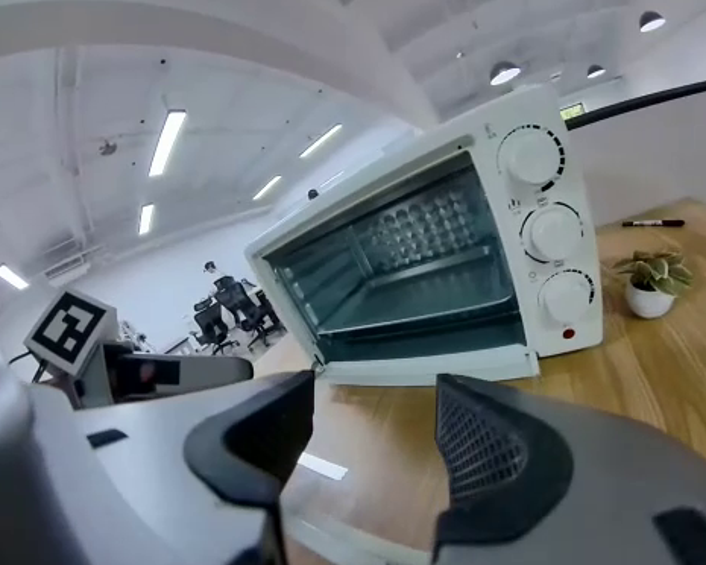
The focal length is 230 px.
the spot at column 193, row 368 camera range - 6.2 inches
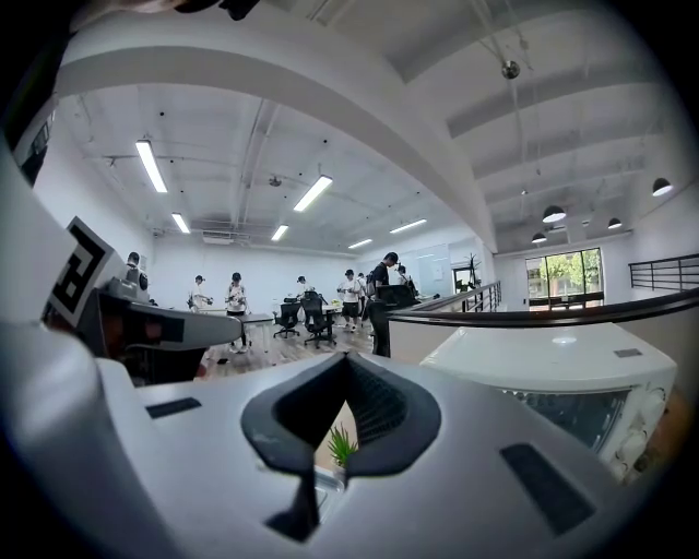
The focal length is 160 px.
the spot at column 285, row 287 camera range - 197.2 inches
